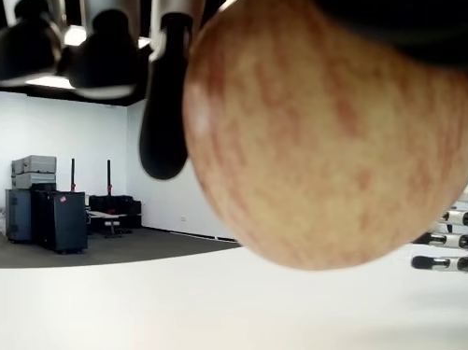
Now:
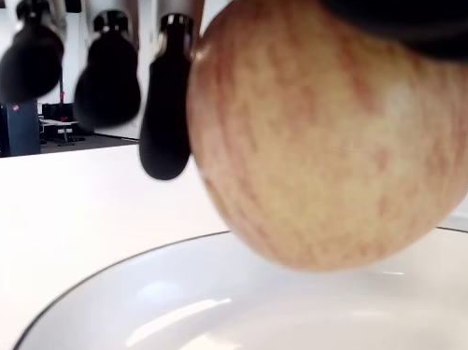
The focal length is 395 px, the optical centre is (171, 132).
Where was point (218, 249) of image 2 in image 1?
out of view
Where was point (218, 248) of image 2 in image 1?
out of view
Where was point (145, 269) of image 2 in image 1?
out of view
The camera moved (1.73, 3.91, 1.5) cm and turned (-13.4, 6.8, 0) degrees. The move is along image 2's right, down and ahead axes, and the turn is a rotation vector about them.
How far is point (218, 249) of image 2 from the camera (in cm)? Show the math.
In image 1: out of view, so can't triangulate
Estimated depth ≈ 15.8 cm
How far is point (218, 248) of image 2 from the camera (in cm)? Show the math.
In image 1: out of view, so can't triangulate
Estimated depth ≈ 15.8 cm
